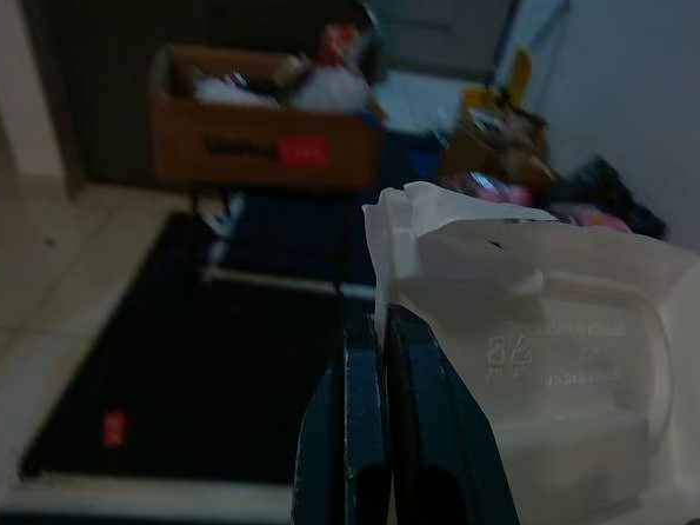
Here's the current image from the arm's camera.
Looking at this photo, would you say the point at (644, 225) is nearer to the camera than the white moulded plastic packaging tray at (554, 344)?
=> No
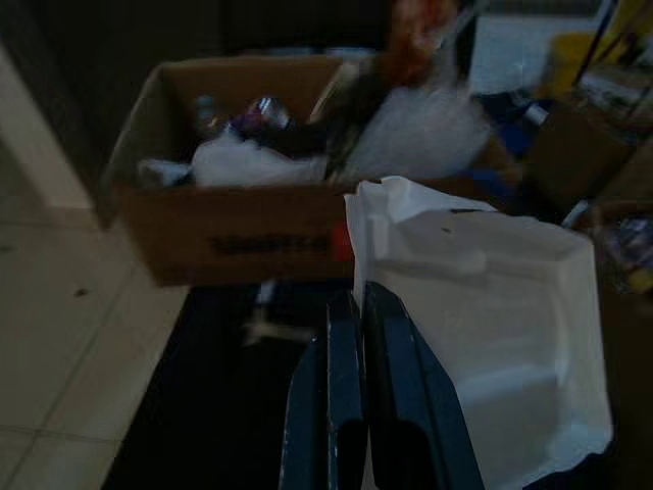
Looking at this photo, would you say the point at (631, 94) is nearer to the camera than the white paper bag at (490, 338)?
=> No
